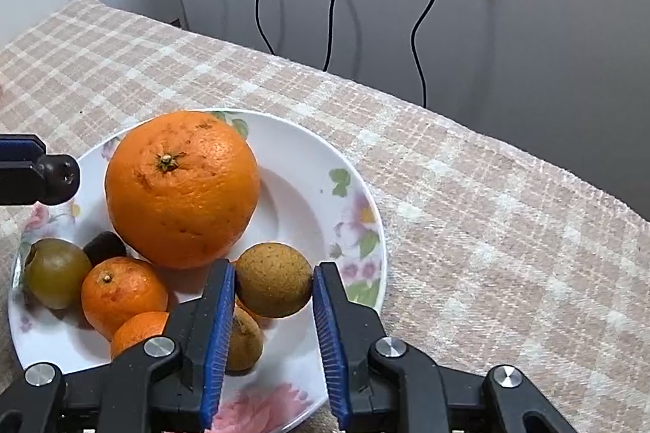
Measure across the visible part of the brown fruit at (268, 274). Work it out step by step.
Actual span ~ 2.5 cm
Edge pixels: (254, 244), (289, 315)
Span in the image = sqrt((289 - 254)**2 + (315 - 244)**2) = 79 px
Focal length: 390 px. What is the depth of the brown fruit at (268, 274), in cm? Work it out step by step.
Depth = focal length * actual span / span in the image = 390 * 2.5 / 79 = 12.3 cm
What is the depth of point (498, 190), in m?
0.20
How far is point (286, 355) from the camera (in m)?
0.14
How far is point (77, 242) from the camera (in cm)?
18.8
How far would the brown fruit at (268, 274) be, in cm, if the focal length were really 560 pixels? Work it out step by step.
Depth = focal length * actual span / span in the image = 560 * 2.5 / 79 = 17.7 cm
